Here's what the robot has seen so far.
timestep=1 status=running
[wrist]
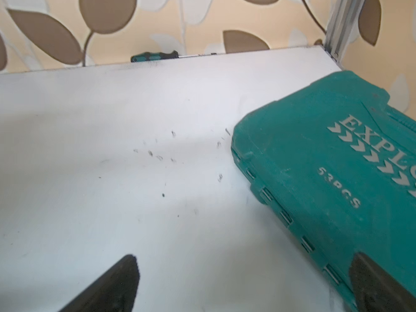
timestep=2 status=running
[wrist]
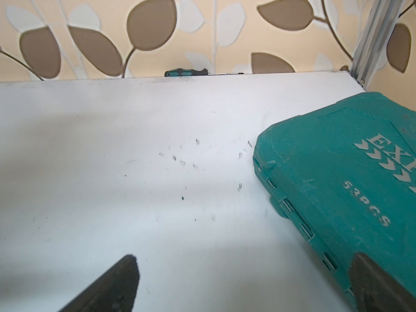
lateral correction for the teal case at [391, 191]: Right.
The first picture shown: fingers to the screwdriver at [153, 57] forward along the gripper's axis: 37.0 cm.
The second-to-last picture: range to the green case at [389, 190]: 16.9 cm.
